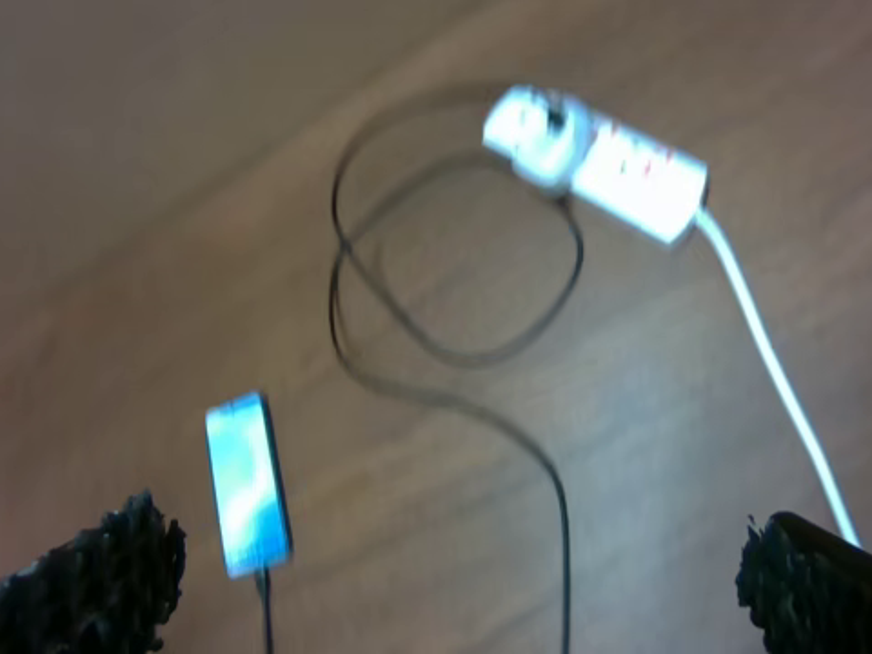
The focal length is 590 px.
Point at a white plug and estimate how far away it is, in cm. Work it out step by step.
Position in the image: (576, 153)
Endpoints: (578, 194), (615, 121)
Span in the image = √((615 - 578)² + (194 - 121)²) = 82 px
Real span ≈ 7.2 cm
Depth = focal length × real span / span in the image = 590 × 7.2 / 82 = 51.8 cm
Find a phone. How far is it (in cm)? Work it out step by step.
Position in the image: (240, 438)
Endpoints: (236, 400), (260, 569)
Span in the image = √((260 - 236)² + (569 - 400)²) = 171 px
Real span ≈ 16.5 cm
Depth = focal length × real span / span in the image = 590 × 16.5 / 171 = 56.9 cm
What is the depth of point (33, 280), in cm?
72.2
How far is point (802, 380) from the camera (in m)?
0.430
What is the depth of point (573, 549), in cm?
46.0
